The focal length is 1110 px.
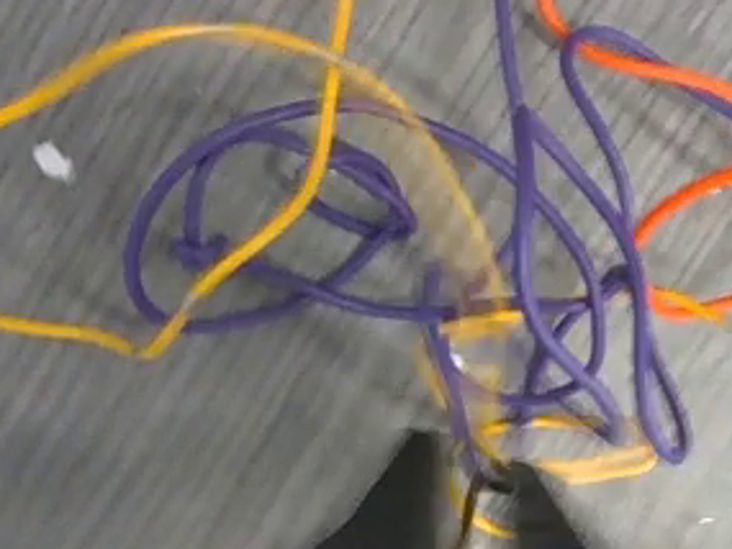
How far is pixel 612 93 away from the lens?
16.4 centimetres

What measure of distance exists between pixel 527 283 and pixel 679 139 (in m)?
0.034

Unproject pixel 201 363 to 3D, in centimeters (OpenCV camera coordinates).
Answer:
(-2.2, 1.3, 15.8)

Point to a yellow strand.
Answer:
(584, 465)

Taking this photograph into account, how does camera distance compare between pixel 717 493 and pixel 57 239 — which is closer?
pixel 57 239

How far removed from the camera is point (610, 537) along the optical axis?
17.7 centimetres

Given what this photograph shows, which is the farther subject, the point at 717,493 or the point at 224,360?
the point at 717,493

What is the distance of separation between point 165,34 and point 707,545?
11.8 centimetres

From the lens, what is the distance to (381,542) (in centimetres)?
10.2

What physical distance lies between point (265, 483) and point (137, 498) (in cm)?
1.8

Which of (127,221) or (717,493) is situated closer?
(127,221)

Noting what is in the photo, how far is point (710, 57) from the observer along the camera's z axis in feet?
0.544

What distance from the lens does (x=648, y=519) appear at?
6.99 inches

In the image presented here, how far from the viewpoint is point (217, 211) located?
155mm

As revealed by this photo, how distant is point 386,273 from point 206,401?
3.1cm

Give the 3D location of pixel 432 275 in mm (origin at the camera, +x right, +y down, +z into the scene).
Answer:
(10, 0, 163)

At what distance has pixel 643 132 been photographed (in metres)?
0.166

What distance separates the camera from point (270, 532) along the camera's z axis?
0.540 ft
